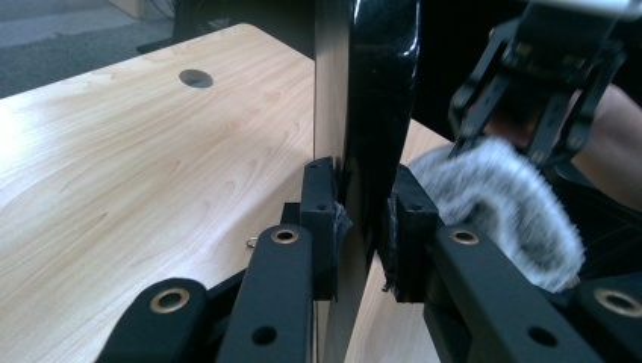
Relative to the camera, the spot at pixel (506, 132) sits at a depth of 231 mm.
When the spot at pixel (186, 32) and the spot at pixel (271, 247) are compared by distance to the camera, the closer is the spot at pixel (271, 247).
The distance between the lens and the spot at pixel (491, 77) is 212 mm.
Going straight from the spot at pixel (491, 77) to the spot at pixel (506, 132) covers 43 mm.
